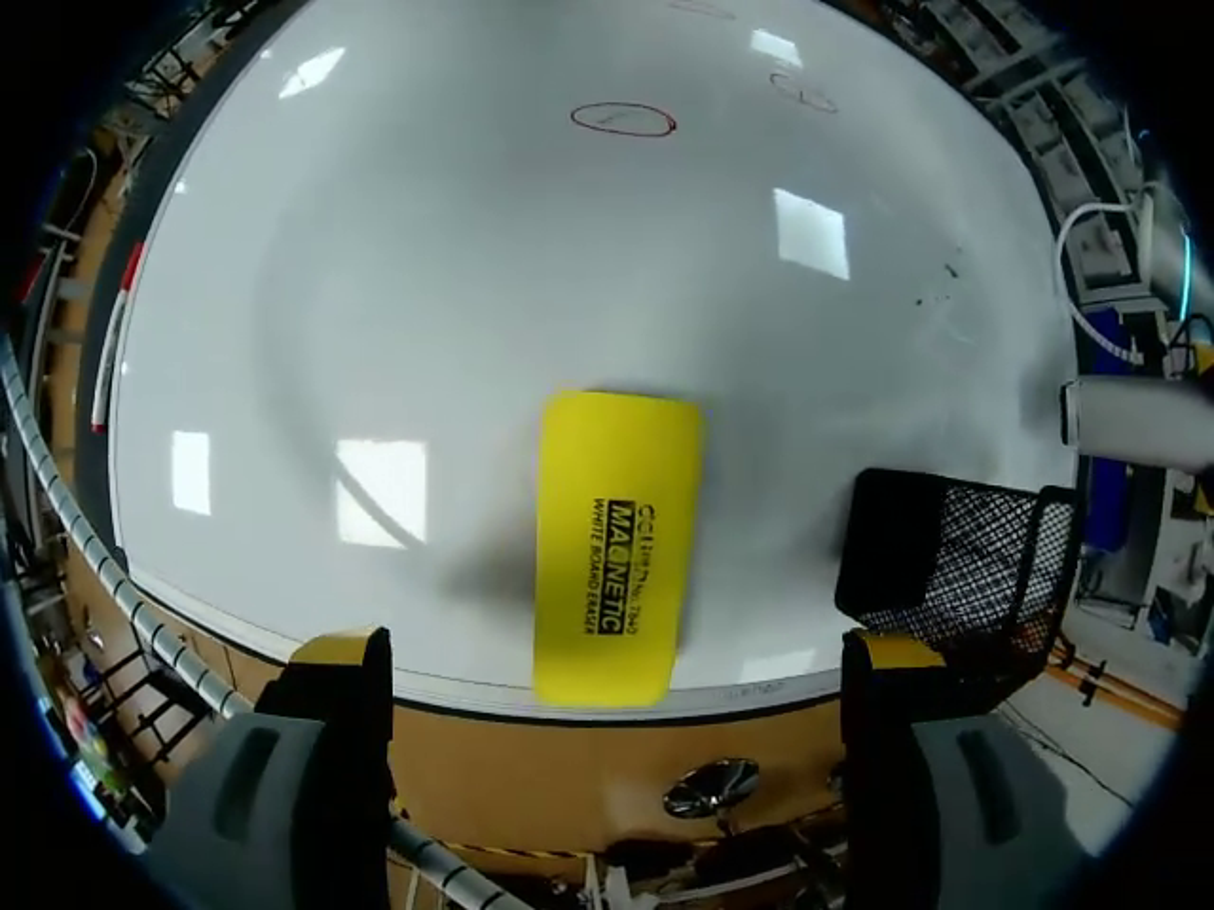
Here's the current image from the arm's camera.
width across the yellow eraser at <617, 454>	4.8 centimetres
